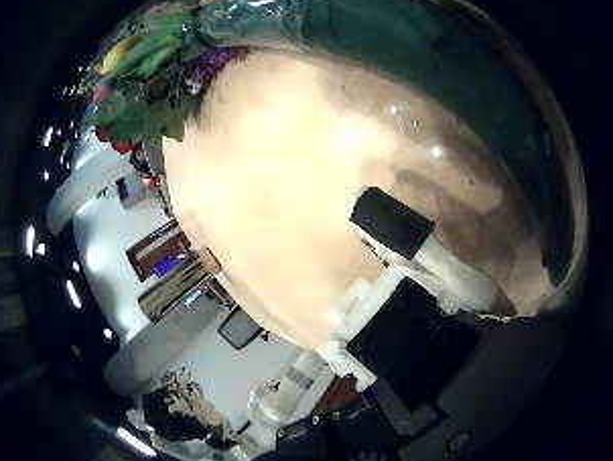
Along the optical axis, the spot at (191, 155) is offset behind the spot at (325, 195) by 0.09 meters.
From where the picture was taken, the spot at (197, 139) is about 0.16 meters away.
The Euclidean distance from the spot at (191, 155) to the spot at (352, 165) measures 0.25 meters.
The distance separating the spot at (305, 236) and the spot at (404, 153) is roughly 0.10 meters.
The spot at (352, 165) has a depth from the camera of 0.08 meters.
